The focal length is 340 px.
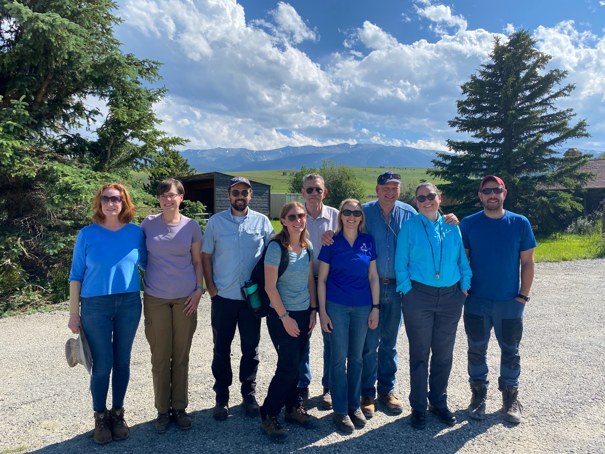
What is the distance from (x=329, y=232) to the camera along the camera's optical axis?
332 centimetres

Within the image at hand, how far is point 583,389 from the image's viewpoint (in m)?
3.91

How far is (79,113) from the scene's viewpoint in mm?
8602

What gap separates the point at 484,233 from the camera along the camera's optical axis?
3.58 m

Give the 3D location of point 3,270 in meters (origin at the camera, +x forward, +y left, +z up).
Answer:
(7.19, 6.37, -0.93)

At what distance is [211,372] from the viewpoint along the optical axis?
14.4 feet

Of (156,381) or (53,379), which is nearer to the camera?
(156,381)

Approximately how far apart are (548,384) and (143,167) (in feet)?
32.1

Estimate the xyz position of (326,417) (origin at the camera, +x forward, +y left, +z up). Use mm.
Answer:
(3430, -247, -1936)

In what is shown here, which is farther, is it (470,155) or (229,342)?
(470,155)

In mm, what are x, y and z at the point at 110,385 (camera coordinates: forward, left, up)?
(4098, 2323, -1922)

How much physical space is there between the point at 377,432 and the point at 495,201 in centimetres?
259

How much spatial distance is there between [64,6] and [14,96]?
2231 mm

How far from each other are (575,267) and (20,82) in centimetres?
1633

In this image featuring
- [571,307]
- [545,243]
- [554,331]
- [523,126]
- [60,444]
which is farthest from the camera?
[523,126]

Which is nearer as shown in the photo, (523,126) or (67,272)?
(67,272)

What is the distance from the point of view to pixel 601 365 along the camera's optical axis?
451 centimetres

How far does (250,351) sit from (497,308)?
2595 mm

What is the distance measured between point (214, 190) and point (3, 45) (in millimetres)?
14447

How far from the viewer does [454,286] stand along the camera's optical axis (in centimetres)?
336

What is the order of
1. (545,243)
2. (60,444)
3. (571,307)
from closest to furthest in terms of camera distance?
1. (60,444)
2. (571,307)
3. (545,243)

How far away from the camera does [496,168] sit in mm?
20141

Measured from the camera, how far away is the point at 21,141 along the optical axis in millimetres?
6902
